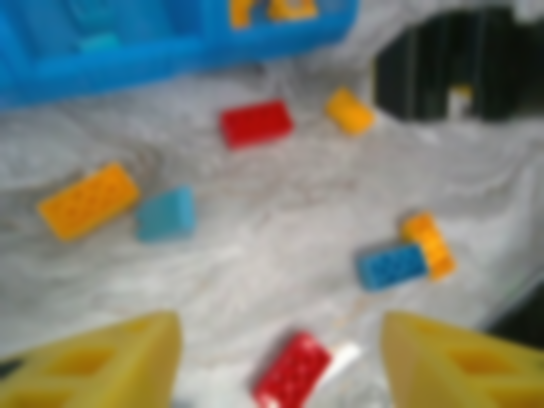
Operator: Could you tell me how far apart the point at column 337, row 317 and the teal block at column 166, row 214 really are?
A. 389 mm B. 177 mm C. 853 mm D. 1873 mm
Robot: B. 177 mm
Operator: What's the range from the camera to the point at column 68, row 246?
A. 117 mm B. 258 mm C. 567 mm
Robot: B. 258 mm
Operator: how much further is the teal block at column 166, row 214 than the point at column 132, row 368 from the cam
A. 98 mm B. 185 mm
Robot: B. 185 mm
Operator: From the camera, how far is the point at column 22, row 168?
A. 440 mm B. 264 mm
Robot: B. 264 mm
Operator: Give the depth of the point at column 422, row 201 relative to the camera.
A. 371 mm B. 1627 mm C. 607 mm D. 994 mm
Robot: A. 371 mm
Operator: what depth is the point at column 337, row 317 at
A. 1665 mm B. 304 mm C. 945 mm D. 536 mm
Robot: B. 304 mm
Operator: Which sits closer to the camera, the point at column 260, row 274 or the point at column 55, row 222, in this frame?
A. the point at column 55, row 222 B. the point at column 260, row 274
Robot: A. the point at column 55, row 222
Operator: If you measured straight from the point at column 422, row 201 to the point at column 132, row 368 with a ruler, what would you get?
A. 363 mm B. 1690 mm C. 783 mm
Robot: A. 363 mm
